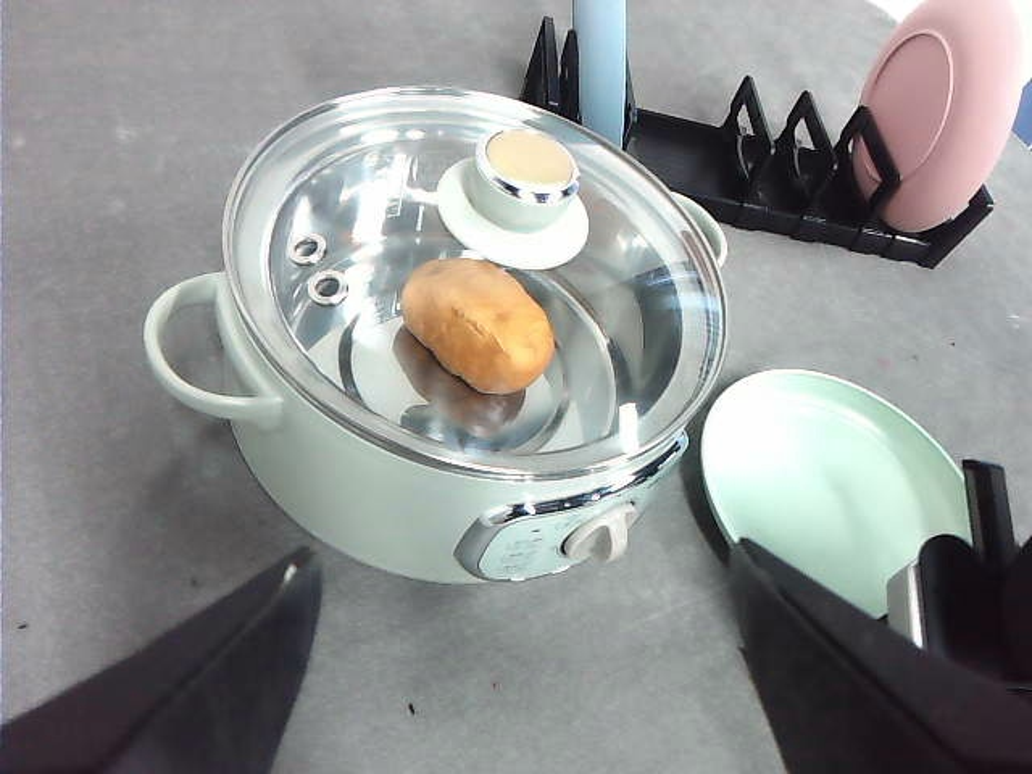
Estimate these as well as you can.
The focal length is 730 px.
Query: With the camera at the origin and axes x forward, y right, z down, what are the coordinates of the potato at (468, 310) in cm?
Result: [38.3, -3.6, -3.9]
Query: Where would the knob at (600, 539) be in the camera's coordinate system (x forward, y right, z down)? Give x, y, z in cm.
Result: [33.8, 3.0, 7.1]
